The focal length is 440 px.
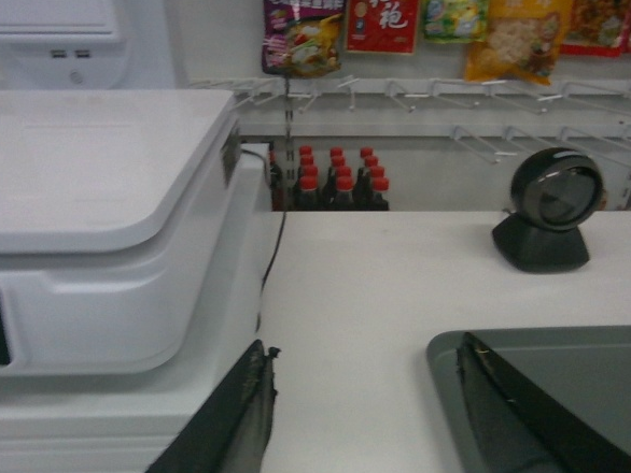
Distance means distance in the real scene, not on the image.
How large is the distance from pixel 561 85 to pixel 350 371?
3.201 ft

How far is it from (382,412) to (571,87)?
1014mm

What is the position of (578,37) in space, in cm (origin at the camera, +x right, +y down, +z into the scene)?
(57.6, -43.9, 95.3)

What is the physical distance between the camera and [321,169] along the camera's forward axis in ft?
3.49

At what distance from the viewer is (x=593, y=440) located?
0.217ft

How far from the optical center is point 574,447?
0.07m

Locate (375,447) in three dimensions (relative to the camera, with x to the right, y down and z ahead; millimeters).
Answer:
(42, 150, 300)

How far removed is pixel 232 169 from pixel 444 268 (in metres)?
0.28

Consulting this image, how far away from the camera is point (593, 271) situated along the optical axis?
507 mm

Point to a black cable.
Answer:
(277, 245)

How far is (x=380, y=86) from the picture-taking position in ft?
3.36

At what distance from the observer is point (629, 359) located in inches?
14.61

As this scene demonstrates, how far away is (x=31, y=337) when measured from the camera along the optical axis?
0.18 metres

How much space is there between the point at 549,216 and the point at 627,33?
758 mm

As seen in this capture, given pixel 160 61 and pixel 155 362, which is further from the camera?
pixel 160 61

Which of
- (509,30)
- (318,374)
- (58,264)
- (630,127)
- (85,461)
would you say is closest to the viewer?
(58,264)

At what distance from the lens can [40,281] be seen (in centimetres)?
17.1

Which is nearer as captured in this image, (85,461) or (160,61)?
(85,461)
